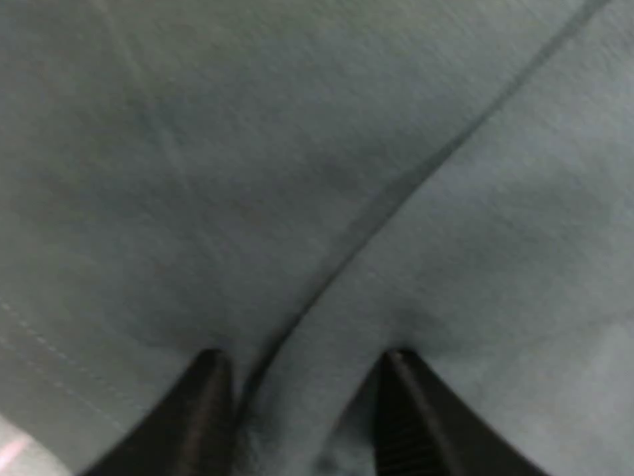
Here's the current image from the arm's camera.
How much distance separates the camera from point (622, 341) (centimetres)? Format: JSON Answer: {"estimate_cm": 11.1}
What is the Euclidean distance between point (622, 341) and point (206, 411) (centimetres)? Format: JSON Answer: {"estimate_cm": 7.5}
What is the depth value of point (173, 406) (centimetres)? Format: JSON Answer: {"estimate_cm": 9.1}
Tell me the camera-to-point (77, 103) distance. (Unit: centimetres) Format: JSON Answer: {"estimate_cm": 9.8}
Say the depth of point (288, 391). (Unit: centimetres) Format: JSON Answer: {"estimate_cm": 11.4}
